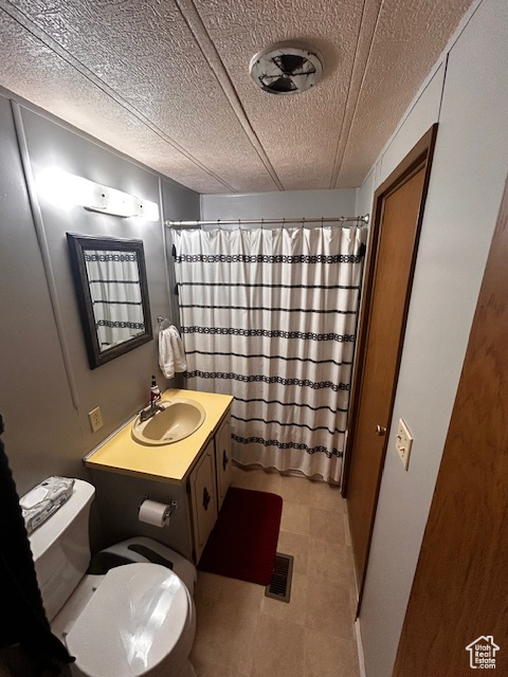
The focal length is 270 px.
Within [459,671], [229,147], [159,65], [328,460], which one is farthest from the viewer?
[328,460]

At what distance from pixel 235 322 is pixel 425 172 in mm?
1472

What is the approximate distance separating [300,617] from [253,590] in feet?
0.92

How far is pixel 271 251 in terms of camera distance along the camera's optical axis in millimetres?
1868

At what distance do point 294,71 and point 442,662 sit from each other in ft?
4.99

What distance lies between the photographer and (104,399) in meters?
1.48

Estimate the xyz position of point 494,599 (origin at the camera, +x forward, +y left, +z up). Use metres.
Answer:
(0.43, -0.39, -0.42)

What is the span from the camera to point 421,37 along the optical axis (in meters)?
0.68

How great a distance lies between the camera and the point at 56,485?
3.68 feet

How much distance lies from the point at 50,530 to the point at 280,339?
62.2 inches

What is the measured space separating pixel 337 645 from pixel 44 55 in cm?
259

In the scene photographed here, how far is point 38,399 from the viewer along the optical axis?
1110 mm

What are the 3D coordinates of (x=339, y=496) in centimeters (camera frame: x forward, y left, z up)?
(218, -69, -129)

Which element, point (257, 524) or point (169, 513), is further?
point (257, 524)

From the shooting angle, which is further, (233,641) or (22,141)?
(233,641)

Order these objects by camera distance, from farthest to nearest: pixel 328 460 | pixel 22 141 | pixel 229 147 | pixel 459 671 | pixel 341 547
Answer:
pixel 328 460 > pixel 341 547 > pixel 229 147 > pixel 22 141 > pixel 459 671

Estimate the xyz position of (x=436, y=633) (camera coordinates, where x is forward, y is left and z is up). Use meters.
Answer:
(0.59, -0.40, -0.65)

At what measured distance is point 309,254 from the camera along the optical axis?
1.82 meters

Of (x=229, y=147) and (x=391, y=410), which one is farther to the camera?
(x=229, y=147)

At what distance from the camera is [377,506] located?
4.03 ft

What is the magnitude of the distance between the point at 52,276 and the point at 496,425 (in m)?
1.49

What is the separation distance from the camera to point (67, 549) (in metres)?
1.08

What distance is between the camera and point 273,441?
7.50 feet
